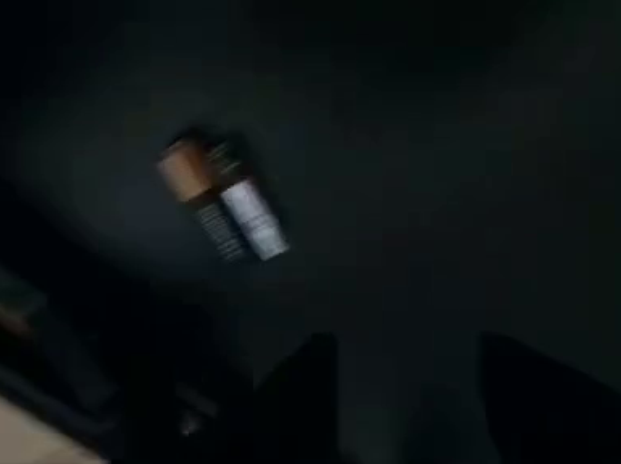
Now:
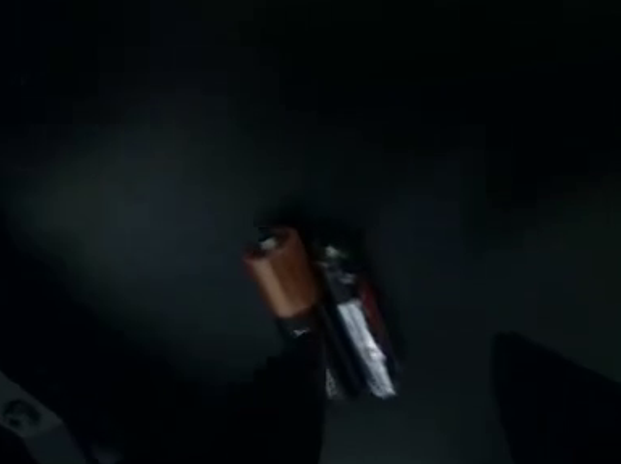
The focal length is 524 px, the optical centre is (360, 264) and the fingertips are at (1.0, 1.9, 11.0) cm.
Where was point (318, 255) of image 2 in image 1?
[208, 152]
